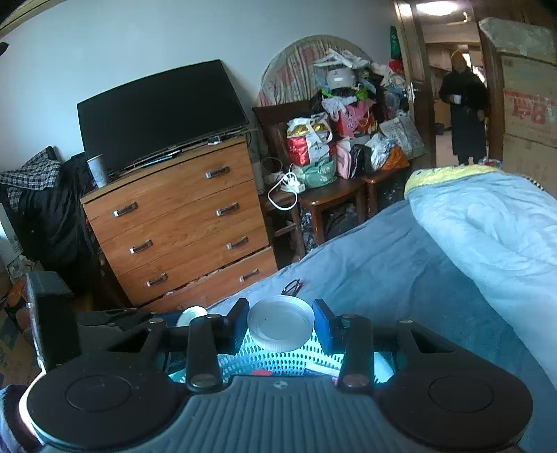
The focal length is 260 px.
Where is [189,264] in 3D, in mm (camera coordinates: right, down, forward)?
(-462, 112, 1247)

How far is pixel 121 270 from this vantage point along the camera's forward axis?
1.06m

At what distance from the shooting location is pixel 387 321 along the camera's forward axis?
537 millimetres

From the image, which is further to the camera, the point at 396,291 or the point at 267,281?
the point at 267,281

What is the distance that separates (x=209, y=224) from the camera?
123.3 centimetres

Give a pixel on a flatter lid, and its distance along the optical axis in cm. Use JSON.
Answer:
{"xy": [280, 322], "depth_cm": 11.8}

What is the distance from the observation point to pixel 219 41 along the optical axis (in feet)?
4.05

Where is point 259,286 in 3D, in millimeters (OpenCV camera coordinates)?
(-63, 121, 708)

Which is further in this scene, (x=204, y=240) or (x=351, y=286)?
(x=204, y=240)

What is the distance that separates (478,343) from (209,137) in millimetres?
1386

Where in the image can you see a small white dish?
(191, 315)

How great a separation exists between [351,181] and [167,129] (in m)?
1.13

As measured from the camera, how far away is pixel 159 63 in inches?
44.13

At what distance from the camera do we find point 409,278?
63.4 cm

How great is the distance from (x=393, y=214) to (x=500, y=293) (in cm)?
54.1

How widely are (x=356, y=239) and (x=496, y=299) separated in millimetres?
487

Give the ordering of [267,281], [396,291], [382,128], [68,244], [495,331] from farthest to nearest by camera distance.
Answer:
[382,128] > [68,244] > [267,281] > [396,291] > [495,331]

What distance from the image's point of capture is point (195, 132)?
121.8 cm

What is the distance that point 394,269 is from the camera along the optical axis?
2.230 feet
